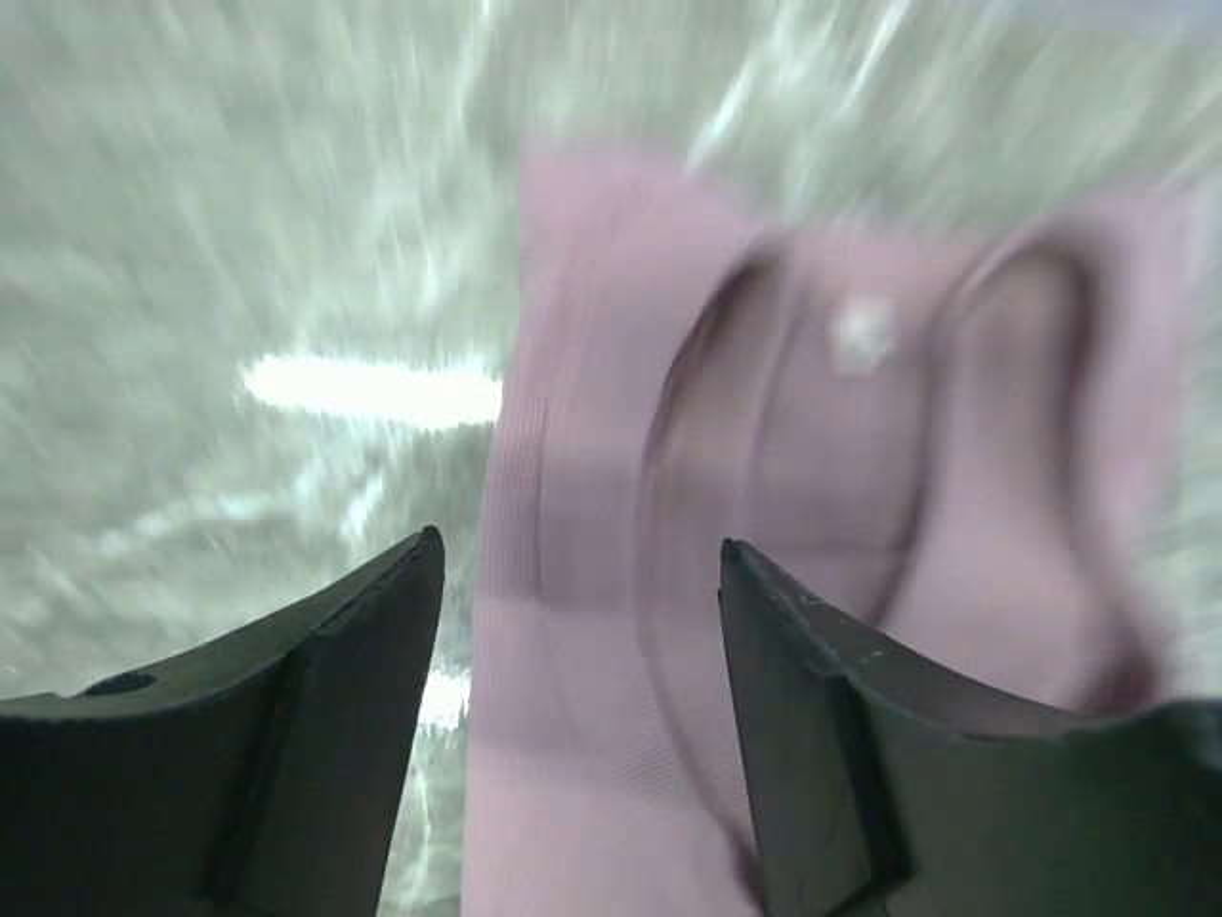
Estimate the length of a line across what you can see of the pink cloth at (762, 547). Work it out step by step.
Real size ≈ 17.3 cm
Edges: (484, 529), (1124, 571)
Apparent size = √((1124 - 484)² + (571 - 529)²) = 641 px
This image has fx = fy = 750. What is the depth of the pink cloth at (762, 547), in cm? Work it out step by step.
Distance = focal length · real size / apparent size = 750 · 17.3 / 641 = 20.2 cm
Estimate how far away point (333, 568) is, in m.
0.194
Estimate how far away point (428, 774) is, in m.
0.201
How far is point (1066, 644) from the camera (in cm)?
20.0
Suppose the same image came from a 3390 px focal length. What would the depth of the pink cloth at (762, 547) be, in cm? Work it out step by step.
Distance = focal length · real size / apparent size = 3390 · 17.3 / 641 = 91.5 cm
